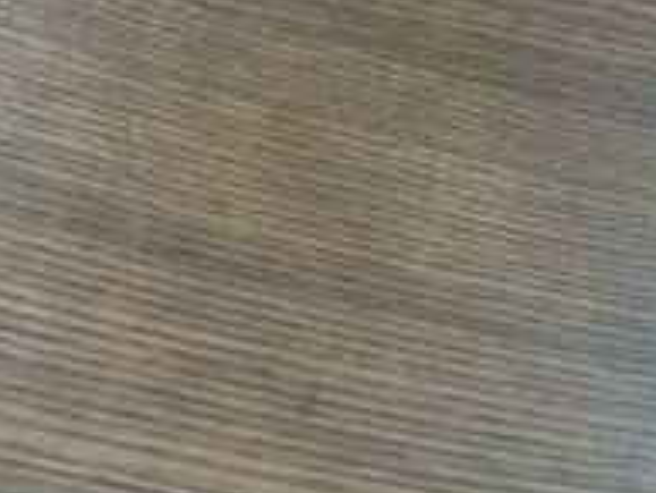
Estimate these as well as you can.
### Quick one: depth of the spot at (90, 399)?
Roughly 232 millimetres

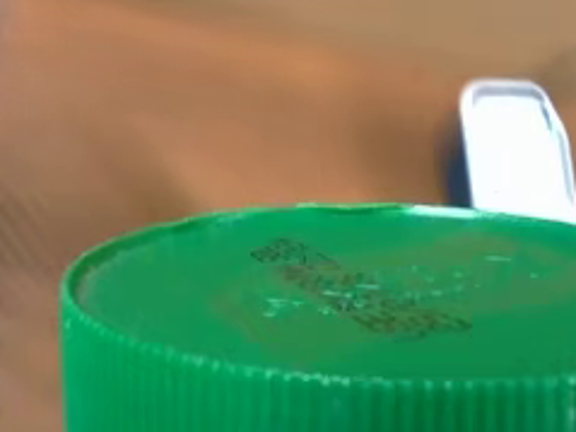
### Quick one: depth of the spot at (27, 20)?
Roughly 651 millimetres

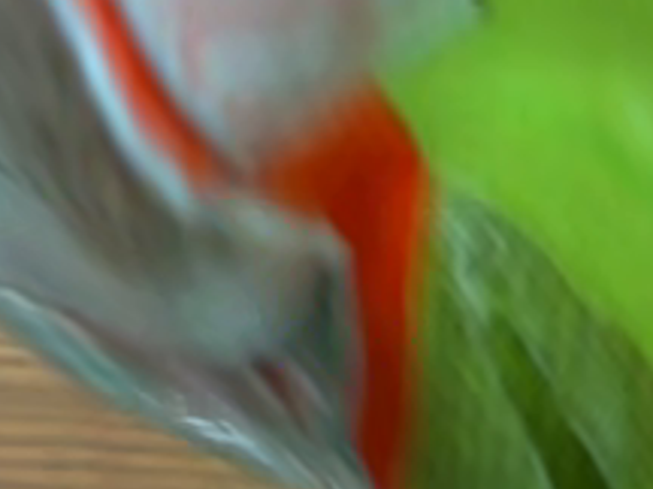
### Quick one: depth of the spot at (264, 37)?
Roughly 108 millimetres

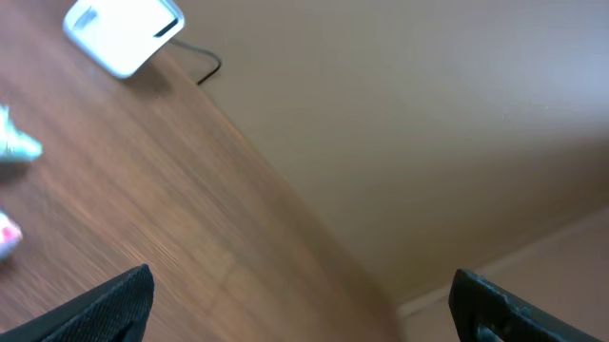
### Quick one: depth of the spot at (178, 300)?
Roughly 275 millimetres

